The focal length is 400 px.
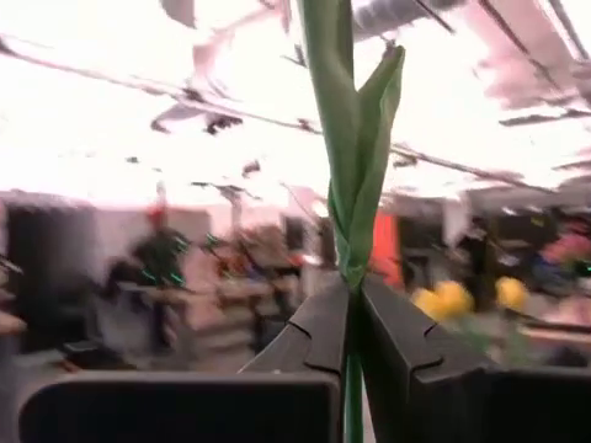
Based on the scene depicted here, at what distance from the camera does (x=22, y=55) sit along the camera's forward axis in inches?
97.46

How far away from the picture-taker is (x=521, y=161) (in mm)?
4489

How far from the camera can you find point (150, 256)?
4.234 metres

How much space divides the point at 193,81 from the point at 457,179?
3.153 metres

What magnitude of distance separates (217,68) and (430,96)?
2.129 metres

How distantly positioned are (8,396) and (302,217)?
3.094 metres

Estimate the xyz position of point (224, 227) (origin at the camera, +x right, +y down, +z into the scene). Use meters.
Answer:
(-0.792, 0.063, 4.544)

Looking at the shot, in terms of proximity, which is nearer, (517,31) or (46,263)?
(517,31)

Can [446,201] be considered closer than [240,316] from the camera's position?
No

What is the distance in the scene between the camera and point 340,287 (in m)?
0.093

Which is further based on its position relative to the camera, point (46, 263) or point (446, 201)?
point (446, 201)

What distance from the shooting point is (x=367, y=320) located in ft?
0.280

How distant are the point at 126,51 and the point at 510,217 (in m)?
4.178

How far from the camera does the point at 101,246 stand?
4.324 m

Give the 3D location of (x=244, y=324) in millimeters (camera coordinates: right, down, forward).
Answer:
(-514, 1041, 4062)

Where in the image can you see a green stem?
(346, 149)

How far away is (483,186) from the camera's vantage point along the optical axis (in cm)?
464.8

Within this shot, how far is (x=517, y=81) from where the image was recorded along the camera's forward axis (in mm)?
3784
